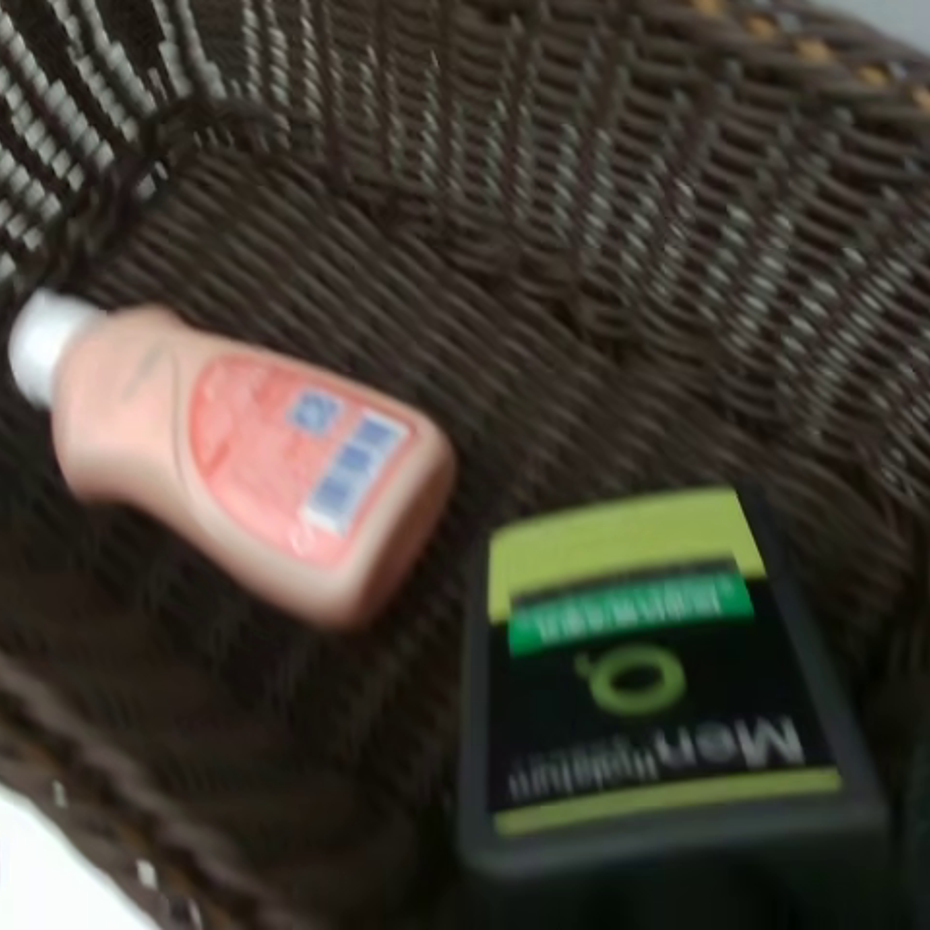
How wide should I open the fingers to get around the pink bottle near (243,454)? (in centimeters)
Around 4.5 cm across.

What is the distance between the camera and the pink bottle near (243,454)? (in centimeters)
Looks like 25.2 cm.

